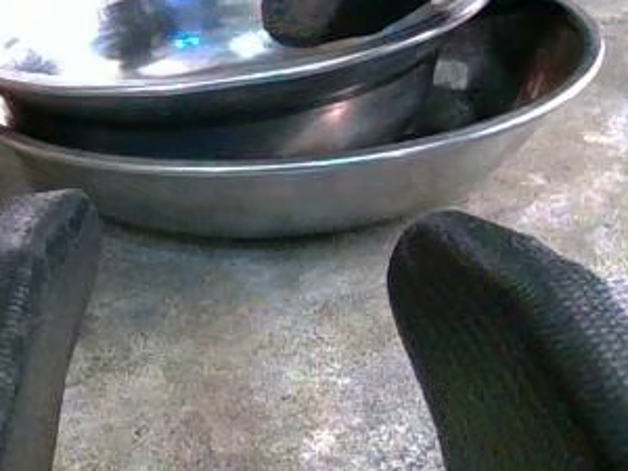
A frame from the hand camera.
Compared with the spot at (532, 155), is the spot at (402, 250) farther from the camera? no
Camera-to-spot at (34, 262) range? ~8 cm
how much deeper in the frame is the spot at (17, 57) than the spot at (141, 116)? ~5 cm
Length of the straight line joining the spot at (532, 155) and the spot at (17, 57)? ~14 cm
